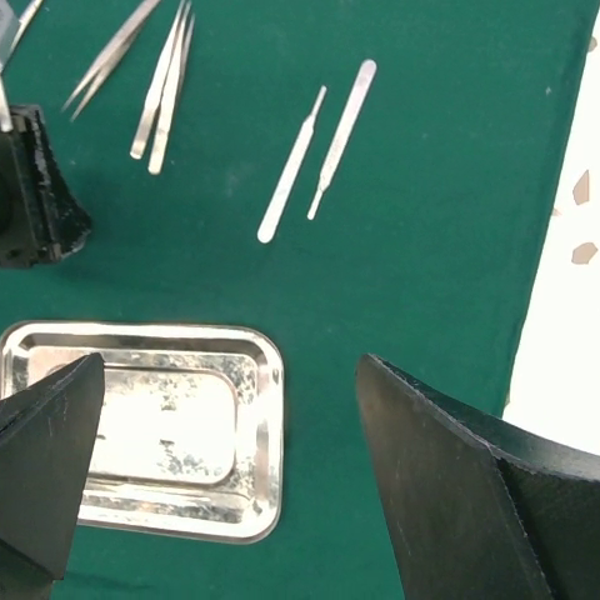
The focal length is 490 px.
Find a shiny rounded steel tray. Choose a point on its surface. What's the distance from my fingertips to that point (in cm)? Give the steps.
Where the fingertips would meet: at (229, 367), depth: about 14.9 cm
Shiny rounded steel tray: at (186, 463), depth: about 38.9 cm
Ahead = object depth - fingertip depth = 38.9 - 14.9 = 24.0 cm
Right of the fingertips: about -3.6 cm
Down from the fingertips: about 10.5 cm
Straight-line distance = sqrt(ahead^2 + right^2 + down^2) = sqrt(24.0^2 + (-3.6)^2 + 10.5^2) = 26.4 cm
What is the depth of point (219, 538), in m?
0.378
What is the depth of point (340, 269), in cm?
36.8
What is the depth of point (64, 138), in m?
0.421
